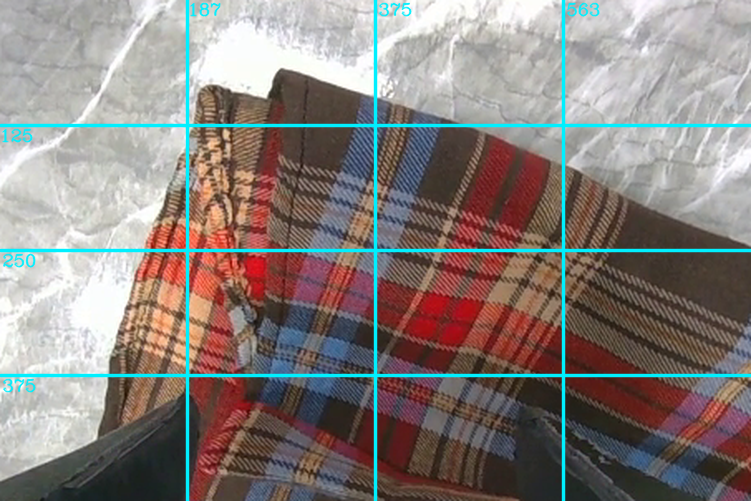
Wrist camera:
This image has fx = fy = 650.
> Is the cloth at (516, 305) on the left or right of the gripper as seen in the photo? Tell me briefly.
right
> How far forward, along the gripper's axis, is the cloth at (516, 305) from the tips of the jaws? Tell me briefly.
1.6 inches in the pointing direction.
